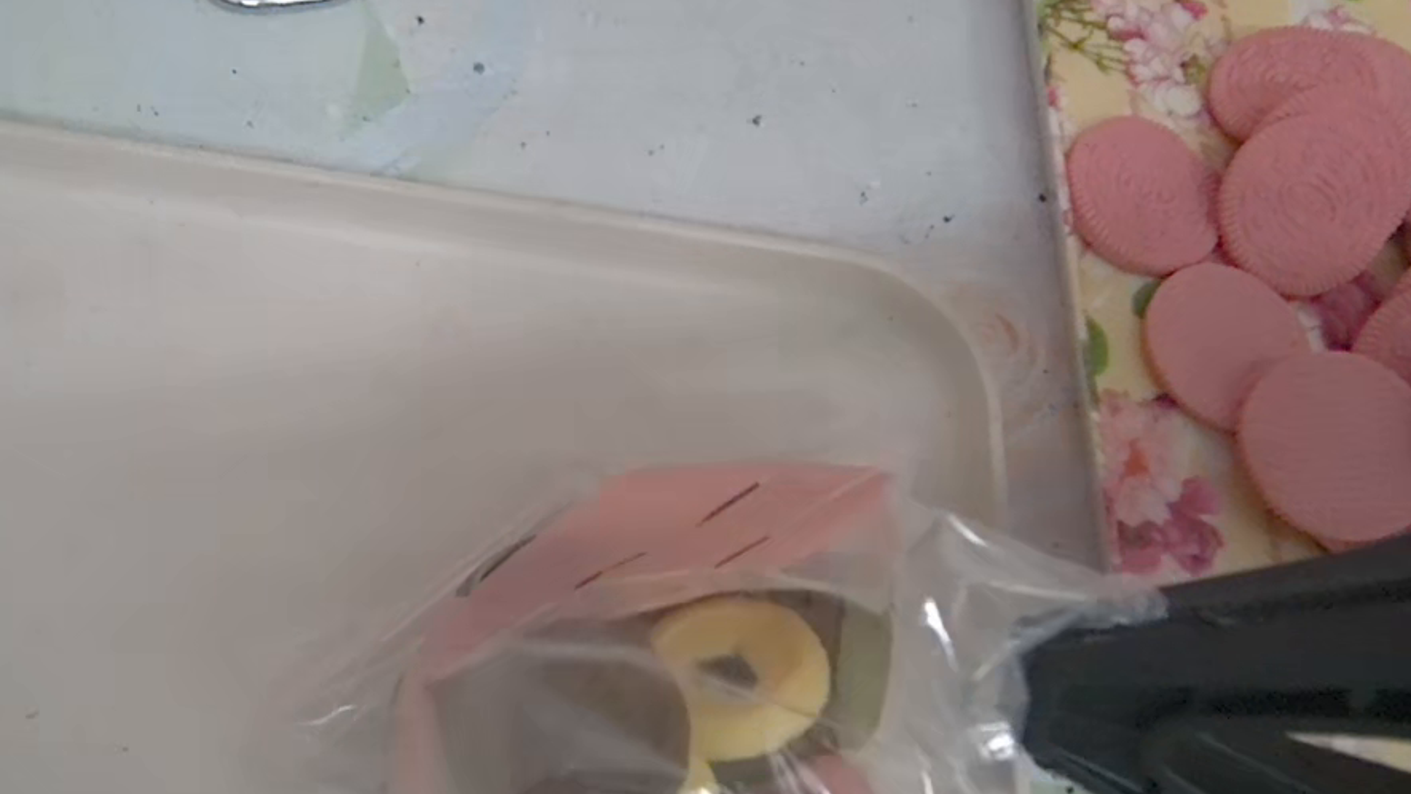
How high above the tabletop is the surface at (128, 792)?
Its height is 0.000 m.

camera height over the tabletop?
The camera is at 0.223 m.

